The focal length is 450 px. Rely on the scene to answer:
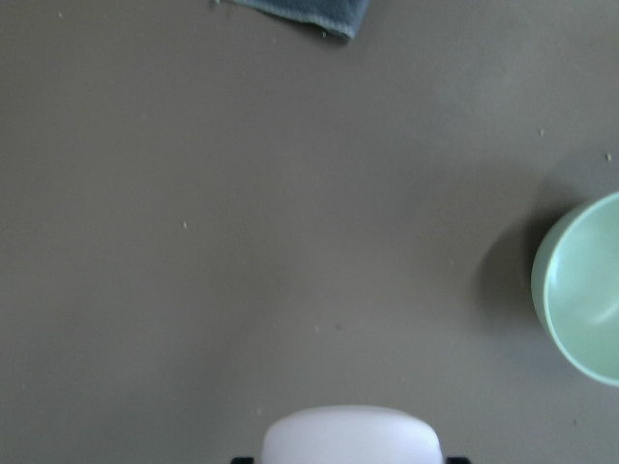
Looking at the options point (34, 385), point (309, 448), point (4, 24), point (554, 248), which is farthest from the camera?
point (34, 385)

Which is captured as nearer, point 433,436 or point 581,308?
point 433,436

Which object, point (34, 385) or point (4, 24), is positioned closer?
point (4, 24)

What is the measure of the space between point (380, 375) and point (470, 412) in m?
0.080

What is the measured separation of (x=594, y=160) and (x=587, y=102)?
44 millimetres

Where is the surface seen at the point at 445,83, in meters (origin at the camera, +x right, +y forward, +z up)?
(0.100, 0.333, 0.110)

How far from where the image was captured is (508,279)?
35.1 centimetres

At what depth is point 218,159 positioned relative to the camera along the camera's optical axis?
0.336 m

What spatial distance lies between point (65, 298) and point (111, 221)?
7.1 cm

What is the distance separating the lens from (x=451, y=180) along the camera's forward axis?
342 millimetres

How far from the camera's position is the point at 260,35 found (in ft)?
1.072

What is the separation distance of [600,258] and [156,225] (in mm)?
340

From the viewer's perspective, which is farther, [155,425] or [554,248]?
[155,425]

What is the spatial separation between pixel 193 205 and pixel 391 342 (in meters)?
0.188

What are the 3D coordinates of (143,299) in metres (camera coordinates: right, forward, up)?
(-0.130, 0.347, -0.053)

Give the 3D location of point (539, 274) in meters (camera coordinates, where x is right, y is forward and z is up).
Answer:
(0.160, 0.313, -0.030)

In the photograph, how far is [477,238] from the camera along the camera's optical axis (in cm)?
34.7

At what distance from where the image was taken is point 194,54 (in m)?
0.327

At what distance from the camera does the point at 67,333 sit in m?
0.348

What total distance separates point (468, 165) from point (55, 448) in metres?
0.395

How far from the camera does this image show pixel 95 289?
0.345 meters

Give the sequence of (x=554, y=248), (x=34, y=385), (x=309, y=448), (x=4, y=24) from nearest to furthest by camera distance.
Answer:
(x=309, y=448), (x=554, y=248), (x=4, y=24), (x=34, y=385)

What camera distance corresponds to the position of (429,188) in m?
0.342
